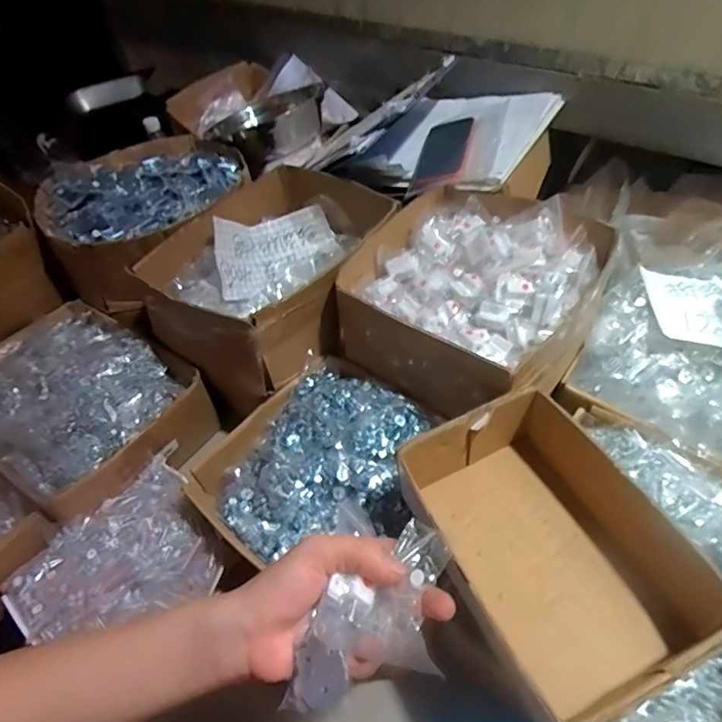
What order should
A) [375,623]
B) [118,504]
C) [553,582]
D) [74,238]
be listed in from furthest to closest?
[74,238], [118,504], [553,582], [375,623]

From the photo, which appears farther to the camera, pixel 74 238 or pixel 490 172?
pixel 74 238

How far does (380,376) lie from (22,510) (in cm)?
49.6

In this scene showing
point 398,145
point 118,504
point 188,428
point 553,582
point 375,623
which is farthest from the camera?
point 398,145

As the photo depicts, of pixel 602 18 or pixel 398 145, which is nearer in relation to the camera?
pixel 602 18

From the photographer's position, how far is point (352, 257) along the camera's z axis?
2.133 feet

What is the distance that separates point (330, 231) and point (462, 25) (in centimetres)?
39.4

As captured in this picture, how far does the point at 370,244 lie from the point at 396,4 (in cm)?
48.6

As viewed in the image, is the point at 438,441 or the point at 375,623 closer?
the point at 375,623

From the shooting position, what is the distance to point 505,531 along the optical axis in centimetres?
50.6

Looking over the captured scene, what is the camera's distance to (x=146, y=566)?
56.9cm

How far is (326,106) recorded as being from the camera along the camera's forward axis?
1.003 m

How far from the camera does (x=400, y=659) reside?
0.323 metres

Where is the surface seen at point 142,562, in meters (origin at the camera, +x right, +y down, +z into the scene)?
(-0.254, 0.234, 0.572)

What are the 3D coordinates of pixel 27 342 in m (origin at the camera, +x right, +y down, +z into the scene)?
(-0.531, -0.028, 0.790)

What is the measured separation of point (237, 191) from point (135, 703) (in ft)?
2.245

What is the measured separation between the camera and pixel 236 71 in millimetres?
1121

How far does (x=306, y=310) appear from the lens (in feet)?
2.089

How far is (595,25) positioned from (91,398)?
0.881 meters

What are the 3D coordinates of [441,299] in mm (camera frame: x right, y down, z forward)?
(109, -83, 683)

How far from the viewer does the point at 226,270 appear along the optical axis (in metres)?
0.740

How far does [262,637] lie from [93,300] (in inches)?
26.39

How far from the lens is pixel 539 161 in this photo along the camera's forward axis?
816 millimetres
